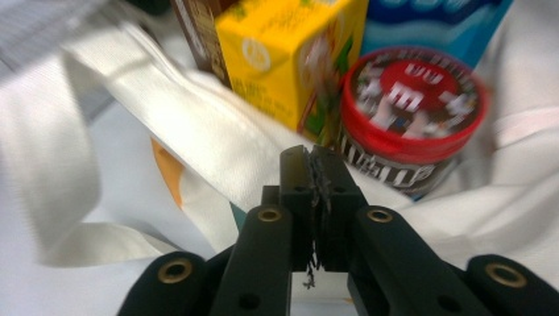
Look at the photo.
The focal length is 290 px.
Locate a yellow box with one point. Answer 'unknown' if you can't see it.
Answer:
(290, 45)
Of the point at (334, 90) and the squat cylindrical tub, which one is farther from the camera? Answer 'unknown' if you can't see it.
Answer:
The point at (334, 90)
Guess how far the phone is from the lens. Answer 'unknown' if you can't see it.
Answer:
unknown
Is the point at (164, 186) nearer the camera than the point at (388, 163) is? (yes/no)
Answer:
No
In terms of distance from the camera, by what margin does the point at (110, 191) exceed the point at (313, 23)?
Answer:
91 millimetres
